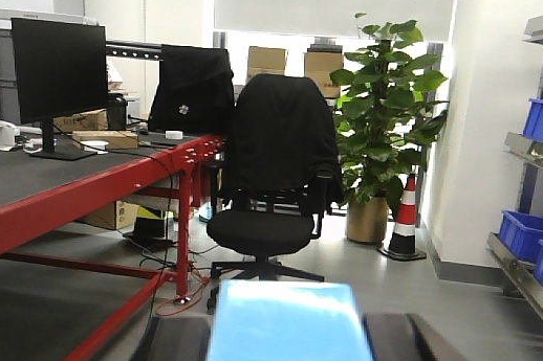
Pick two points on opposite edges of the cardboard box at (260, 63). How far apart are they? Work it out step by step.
Actual span ≈ 22.8 cm
Endpoints: (247, 63), (285, 65)
Span in the image = √((285 − 247)² + (65 − 63)²) = 38 px
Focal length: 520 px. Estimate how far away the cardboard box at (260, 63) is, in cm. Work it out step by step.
Distance from the camera = focal length × actual span / span in the image = 520 × 22.8 / 38 = 312.0 cm
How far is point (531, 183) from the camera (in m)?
2.554
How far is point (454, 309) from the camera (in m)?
2.521
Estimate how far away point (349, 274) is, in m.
2.836
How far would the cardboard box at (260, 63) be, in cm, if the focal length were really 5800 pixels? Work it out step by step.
Distance from the camera = focal length × actual span / span in the image = 5800 × 22.8 / 38 = 3480.0 cm
